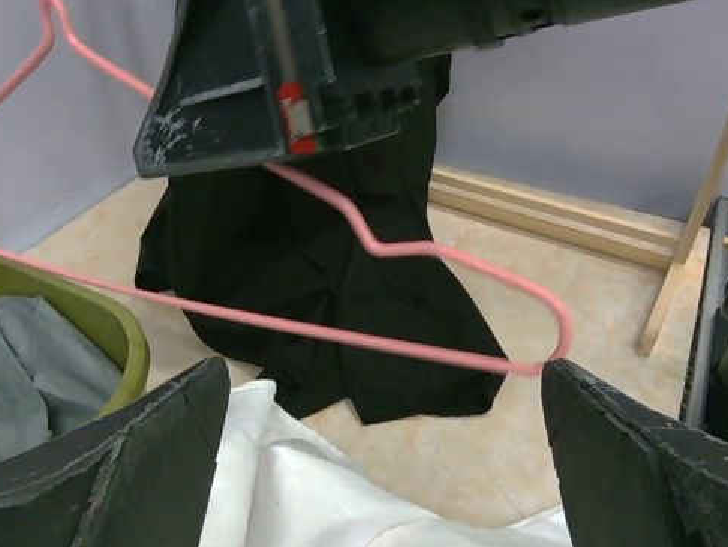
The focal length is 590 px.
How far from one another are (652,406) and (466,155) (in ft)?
1.52

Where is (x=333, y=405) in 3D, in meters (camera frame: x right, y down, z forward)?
(-0.026, 0.114, 0.500)

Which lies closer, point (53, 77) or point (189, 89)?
point (189, 89)

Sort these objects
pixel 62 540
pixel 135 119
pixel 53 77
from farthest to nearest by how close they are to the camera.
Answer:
pixel 135 119 > pixel 53 77 > pixel 62 540

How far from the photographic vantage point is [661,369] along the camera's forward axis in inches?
20.15

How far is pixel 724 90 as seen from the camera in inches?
25.23

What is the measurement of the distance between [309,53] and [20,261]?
1.068ft

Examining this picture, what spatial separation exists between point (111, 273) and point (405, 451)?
392mm

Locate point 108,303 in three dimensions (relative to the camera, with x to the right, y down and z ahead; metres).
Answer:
(-0.156, 0.019, 0.361)

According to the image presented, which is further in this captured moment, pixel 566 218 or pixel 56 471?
pixel 566 218

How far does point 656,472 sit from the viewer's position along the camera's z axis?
0.08 metres

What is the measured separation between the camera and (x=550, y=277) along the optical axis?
24.18 inches

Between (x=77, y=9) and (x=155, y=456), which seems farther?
(x=77, y=9)

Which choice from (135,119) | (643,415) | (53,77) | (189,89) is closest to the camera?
(643,415)

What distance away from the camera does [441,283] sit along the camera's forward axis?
0.60m

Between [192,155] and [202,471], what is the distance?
121mm

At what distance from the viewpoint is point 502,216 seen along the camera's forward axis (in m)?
0.68

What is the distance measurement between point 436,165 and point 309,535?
62.9 cm

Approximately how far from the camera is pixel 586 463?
0.11 meters

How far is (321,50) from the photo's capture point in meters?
0.16

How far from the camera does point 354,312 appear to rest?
54.9 centimetres

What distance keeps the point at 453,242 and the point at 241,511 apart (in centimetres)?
40.0

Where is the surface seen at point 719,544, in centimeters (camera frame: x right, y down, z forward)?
(4.2, 3.2, 6.6)
